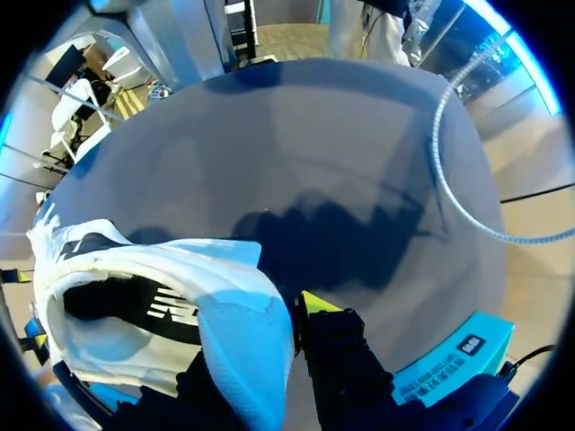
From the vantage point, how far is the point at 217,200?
0.815ft

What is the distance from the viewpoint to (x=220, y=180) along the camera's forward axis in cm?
25.1

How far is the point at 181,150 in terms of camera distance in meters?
0.254

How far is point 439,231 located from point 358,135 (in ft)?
0.732

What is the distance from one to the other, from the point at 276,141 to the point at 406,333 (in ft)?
1.262

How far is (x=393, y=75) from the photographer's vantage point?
28.8cm

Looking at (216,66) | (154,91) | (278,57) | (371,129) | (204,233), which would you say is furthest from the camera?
(278,57)

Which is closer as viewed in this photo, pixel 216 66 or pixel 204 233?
pixel 204 233

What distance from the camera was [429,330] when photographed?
0.237 meters

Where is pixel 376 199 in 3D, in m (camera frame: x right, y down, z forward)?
(0.134, -0.030, 0.257)

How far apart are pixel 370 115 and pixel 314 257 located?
0.845ft

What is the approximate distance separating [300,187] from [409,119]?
27.0 cm

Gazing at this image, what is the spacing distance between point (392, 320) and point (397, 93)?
0.433 meters

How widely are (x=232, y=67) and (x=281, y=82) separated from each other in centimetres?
58.0

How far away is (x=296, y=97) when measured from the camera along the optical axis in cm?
26.8

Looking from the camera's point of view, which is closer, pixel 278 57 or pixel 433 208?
pixel 433 208

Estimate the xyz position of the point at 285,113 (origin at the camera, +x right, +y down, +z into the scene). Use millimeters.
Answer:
(-1, -166, 265)

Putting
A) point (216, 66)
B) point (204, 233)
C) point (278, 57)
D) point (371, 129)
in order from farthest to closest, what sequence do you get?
1. point (278, 57)
2. point (216, 66)
3. point (371, 129)
4. point (204, 233)

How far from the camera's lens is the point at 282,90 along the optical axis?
26.9 centimetres

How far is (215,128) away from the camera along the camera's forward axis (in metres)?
0.258

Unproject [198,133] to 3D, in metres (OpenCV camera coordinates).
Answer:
(-0.140, -0.138, 0.257)

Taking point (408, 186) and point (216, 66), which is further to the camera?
point (216, 66)

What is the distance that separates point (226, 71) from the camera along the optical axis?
578 millimetres
